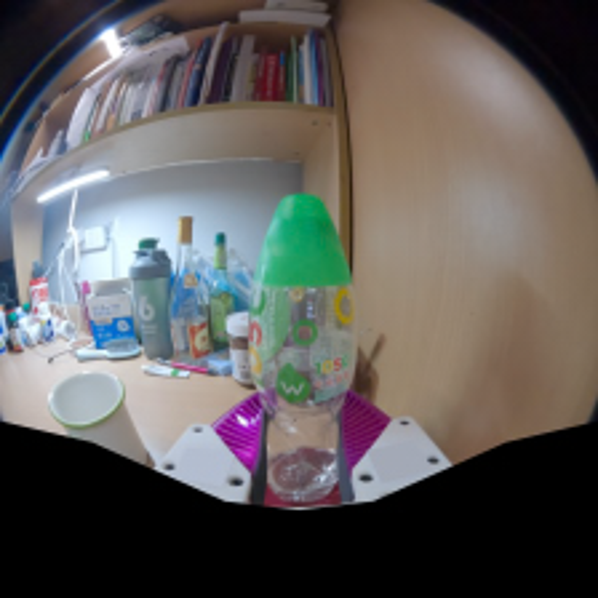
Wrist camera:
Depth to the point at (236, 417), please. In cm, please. Roughly 10.6 cm from the viewpoint.
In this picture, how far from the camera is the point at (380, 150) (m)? Depth: 0.236 m.
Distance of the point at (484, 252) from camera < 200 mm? Yes.
